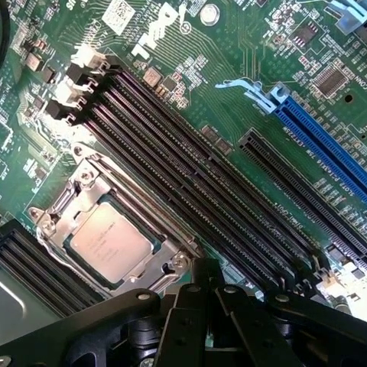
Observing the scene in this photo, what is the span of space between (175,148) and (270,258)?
0.074 metres

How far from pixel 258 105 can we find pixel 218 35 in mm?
34

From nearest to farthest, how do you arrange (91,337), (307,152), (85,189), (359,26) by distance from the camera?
(91,337), (359,26), (307,152), (85,189)

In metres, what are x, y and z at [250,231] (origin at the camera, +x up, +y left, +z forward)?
(-0.024, -0.034, 0.151)

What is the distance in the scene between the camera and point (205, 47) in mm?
132

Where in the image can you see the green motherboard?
[244, 92]

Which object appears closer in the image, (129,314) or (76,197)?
(129,314)

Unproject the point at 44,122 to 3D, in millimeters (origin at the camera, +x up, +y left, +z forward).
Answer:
(34, 77, 165)

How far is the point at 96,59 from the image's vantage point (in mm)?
129

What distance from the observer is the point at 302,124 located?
0.412ft

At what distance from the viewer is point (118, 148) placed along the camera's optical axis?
0.153 m

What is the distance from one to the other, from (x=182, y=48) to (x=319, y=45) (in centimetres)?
5.7

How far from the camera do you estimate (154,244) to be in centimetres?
16.6

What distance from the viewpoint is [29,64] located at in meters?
0.153

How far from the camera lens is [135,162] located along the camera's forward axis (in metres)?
0.153

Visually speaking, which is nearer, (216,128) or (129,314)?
(129,314)

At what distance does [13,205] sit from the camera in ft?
0.630

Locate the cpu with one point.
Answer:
[108, 243]

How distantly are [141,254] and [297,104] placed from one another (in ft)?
0.364
